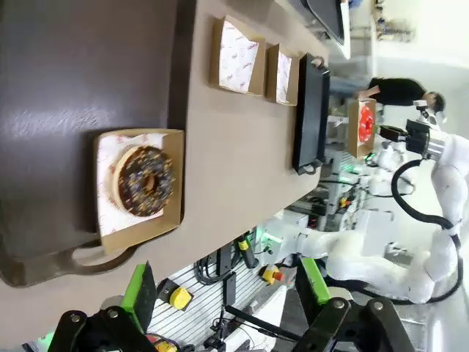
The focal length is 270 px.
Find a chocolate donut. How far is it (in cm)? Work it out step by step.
Position in the image: (143, 177)
Endpoints: (139, 215), (147, 146)
Span in the image = sqrt((147 - 139)^2 + (215 - 146)^2) = 69 px
Actual span: about 8.9 cm
Depth = focal length * actual span / span in the image = 270 * 8.9 / 69 = 34.8 cm
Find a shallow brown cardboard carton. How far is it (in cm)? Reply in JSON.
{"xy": [150, 229], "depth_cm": 36.1}
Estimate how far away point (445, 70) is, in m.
3.167
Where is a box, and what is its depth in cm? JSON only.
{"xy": [256, 83], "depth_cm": 54.8}
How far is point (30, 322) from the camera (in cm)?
23.3
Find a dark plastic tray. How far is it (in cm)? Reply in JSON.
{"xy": [91, 67], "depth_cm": 25.9}
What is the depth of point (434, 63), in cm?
325.7
